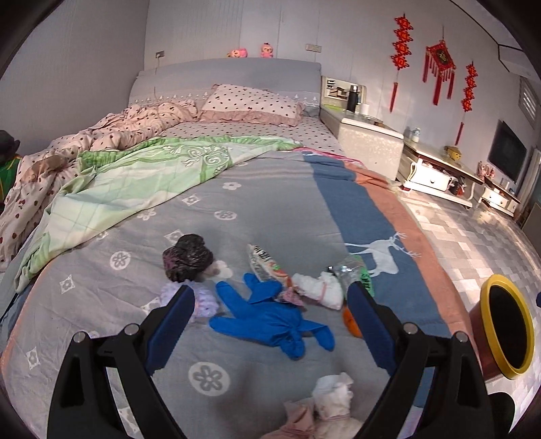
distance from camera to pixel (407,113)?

1791 mm

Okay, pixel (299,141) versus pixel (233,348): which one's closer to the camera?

pixel (233,348)

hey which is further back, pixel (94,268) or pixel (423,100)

pixel (423,100)

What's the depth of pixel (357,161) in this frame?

721 mm

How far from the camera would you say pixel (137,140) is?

941 mm

